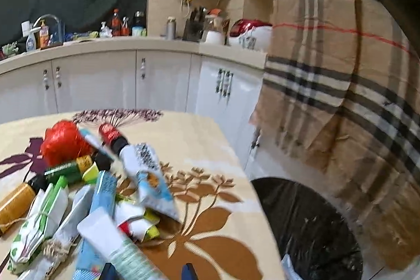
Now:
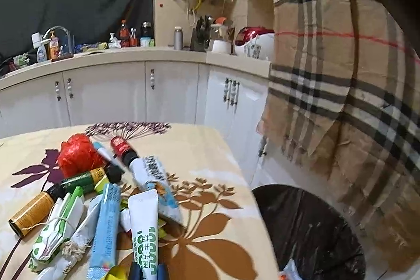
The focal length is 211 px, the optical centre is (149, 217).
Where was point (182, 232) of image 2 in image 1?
[179, 228]
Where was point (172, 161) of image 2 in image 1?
[165, 150]
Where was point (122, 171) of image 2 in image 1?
[111, 160]
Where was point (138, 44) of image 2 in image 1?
[129, 34]
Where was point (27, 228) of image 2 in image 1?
[6, 224]
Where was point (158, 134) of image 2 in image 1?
[150, 121]
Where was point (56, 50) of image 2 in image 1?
[46, 39]
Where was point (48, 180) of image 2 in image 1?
[31, 170]
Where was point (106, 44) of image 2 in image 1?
[97, 33]
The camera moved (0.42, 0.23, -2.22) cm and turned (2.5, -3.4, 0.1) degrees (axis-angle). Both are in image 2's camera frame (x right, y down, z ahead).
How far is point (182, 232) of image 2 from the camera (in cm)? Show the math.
In image 1: (179, 228)
Lens distortion: small
Corrected for the turn = (179, 228) rotated by (-2.5, 3.4, -0.1) degrees = (192, 237)
Shift in x = 192 - 182 = 10 px
Pixels from centre = 192 - 149 = 43 px
Depth = (focal length · move right - pixels from centre · move ahead) / shift = (211 · 0.42 - 43 · (-2.22)) / 10 = (88.62 - (-95.46)) / 10 = 184.08 / 10 = 18.4 cm
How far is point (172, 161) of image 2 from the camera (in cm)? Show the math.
In image 1: (165, 150)
Lens distortion: small
Corrected for the turn = (165, 150) rotated by (-2.5, 3.4, -0.1) degrees = (177, 160)
Shift in x = 177 - 172 = 5 px, too small to triangulate
Depth by eye ≈ 27.9 cm
